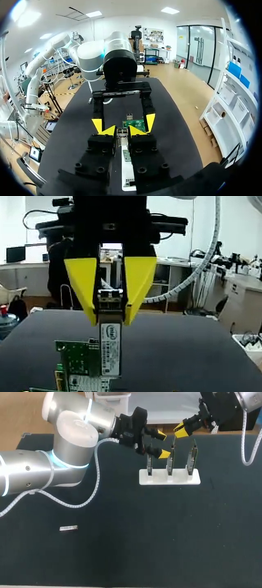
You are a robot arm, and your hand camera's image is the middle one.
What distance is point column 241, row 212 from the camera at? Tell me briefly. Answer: The camera is separated from point column 241, row 212 by 2.68 m.
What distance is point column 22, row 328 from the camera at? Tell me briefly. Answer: The camera is separated from point column 22, row 328 by 0.50 m.
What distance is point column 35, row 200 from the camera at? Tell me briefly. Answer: The camera is separated from point column 35, row 200 by 2.59 m.
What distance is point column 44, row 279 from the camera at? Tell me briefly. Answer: The camera is separated from point column 44, row 279 by 3.01 m.
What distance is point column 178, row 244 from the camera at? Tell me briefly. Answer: The camera is separated from point column 178, row 244 by 2.87 m.
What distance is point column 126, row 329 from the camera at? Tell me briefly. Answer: The camera is separated from point column 126, row 329 by 0.55 m.
